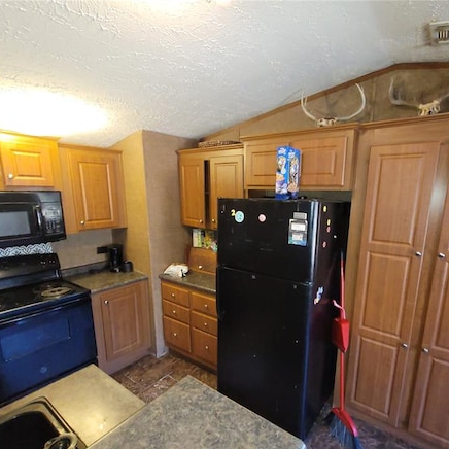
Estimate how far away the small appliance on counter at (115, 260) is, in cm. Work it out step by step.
Edge pixels: (114, 243), (117, 272)
Real span ≈ 29.3 cm
Apparent span = sqrt((117 - 114)^2 + (272 - 243)^2) = 29 px
Focal length ≈ 270 px
Distance from the camera = focal length * real span / apparent span = 270 * 29.3 / 29 = 272.8 cm
